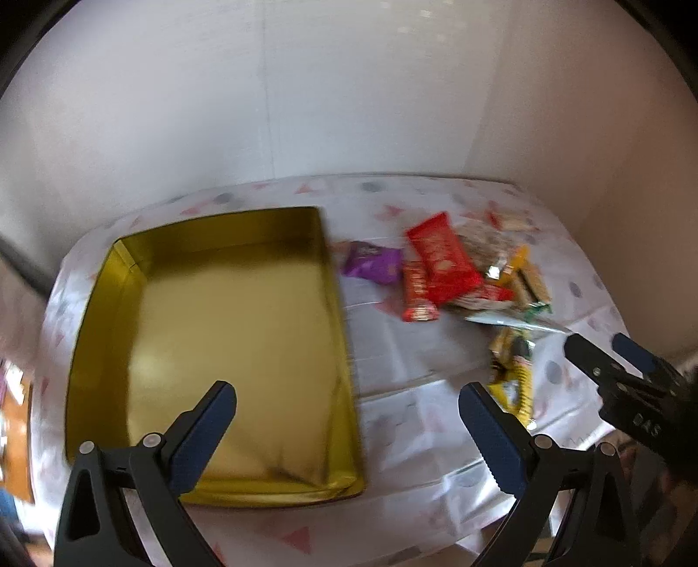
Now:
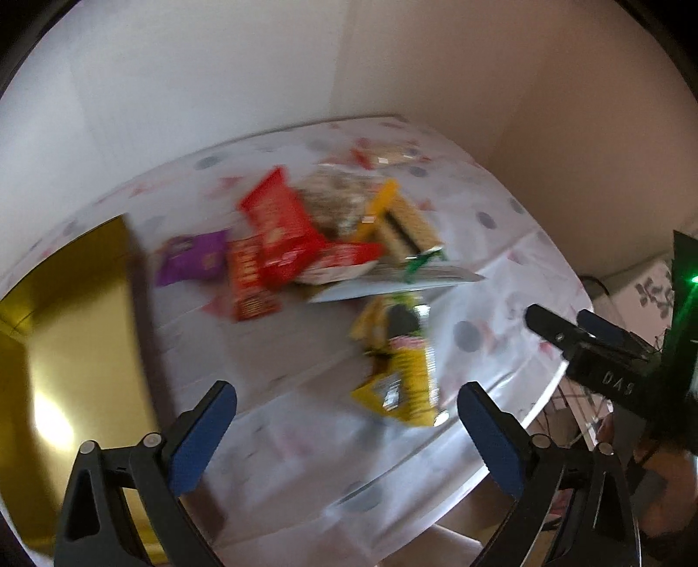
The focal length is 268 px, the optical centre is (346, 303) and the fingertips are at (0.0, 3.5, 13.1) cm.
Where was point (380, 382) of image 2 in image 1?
[504, 384]
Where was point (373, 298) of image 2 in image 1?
[505, 327]
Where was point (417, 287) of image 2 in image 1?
[531, 327]
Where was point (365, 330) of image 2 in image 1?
[498, 348]
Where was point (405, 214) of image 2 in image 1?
[528, 272]
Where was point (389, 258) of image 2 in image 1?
[518, 302]
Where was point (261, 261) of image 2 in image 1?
[430, 281]
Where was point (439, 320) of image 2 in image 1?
[538, 356]
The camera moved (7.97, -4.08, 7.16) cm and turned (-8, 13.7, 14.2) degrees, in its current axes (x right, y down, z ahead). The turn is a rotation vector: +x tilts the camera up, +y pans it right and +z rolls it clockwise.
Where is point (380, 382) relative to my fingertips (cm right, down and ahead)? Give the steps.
Same point in image 1: (504, 384)
Lens distortion: too large to triangulate
Estimated depth ≈ 18.5 cm
Right of the camera ≈ 2.4 cm
Down from the camera ≈ 5.7 cm
From the fingertips = (right, down, depth) - fingertips = (2.4, 5.7, 18.5) - (0.0, 3.5, 13.1) = (2.4, 2.2, 5.4) cm
Between the fingers? no
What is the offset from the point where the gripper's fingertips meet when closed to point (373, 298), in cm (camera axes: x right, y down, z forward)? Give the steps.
Same point in image 1: (505, 327)
Lens distortion: too large to triangulate
Estimated depth ≈ 22.2 cm
Right of the camera = (x - centre x) × depth / focal length = (373 - 346) × 22.2 / 268 = 2.2 cm
Down from the camera = (y - centre y) × depth / focal length = (298 - 303) × 22.2 / 268 = -0.4 cm
From the fingertips = (right, down, depth) - fingertips = (2.2, -0.4, 22.2) - (0.0, 3.5, 13.1) = (2.2, -3.9, 9.1) cm
Between the fingers? no
